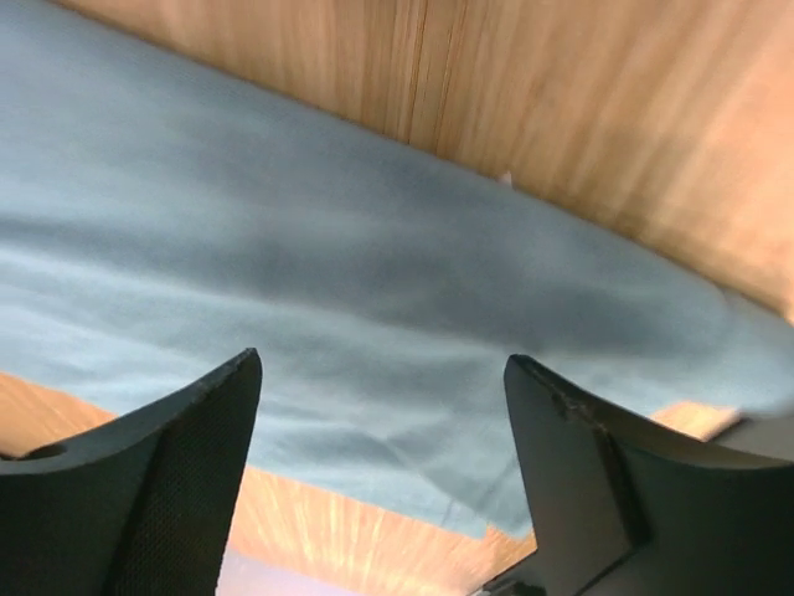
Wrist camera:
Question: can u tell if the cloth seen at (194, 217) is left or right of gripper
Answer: I'm going with left.

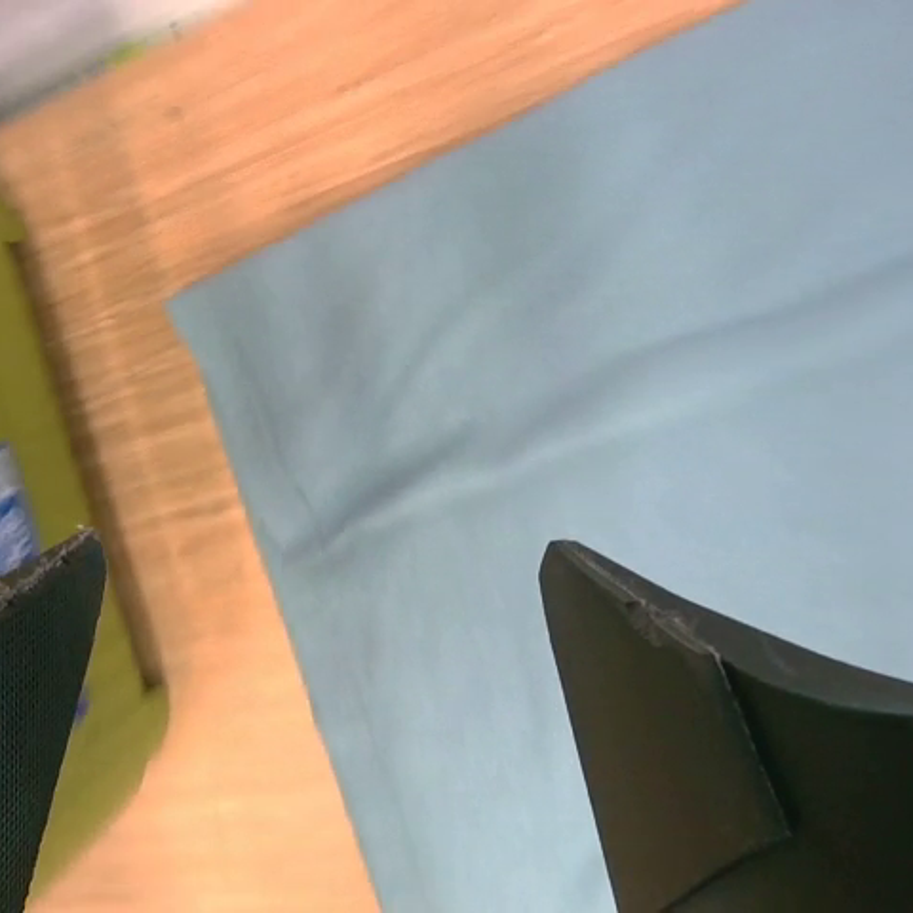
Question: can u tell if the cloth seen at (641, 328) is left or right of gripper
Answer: I'm going with right.

